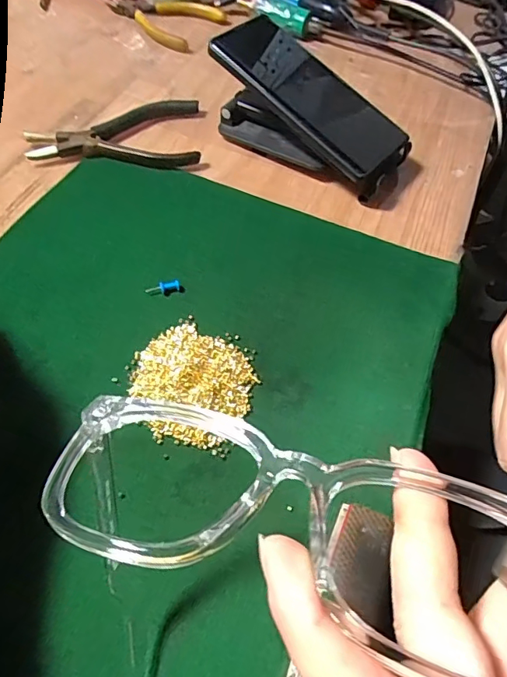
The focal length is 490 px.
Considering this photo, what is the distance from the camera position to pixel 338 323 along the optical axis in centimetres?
32.5

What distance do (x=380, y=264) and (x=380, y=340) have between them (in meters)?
0.066

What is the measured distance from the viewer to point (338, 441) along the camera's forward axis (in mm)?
282

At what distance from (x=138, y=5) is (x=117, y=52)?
0.280 ft

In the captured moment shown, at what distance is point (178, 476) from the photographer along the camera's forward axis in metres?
0.266

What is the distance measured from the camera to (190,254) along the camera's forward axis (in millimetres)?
354

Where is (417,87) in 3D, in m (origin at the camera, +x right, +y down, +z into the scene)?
(0.164, -0.252, 0.489)

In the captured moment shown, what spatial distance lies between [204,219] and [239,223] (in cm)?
2.7

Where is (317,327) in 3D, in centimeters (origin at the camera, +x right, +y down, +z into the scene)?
(4.3, -0.7, 32.2)

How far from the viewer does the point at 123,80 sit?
18.45 inches

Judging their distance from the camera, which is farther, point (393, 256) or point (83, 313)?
point (393, 256)

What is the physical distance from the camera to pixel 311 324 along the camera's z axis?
324 mm

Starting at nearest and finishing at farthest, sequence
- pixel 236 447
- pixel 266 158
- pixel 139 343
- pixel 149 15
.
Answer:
pixel 236 447, pixel 139 343, pixel 266 158, pixel 149 15

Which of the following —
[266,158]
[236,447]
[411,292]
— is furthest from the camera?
[266,158]

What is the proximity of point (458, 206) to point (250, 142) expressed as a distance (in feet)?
0.587

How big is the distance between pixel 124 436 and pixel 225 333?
90 millimetres

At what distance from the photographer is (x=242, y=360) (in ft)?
1.002

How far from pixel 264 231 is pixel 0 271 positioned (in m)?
0.191

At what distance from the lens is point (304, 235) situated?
0.371 m

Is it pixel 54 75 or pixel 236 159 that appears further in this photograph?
pixel 54 75

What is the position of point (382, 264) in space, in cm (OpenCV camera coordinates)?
(9.4, -5.4, 35.5)

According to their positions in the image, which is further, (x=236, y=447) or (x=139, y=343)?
(x=139, y=343)

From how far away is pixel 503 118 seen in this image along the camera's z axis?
18.71 inches
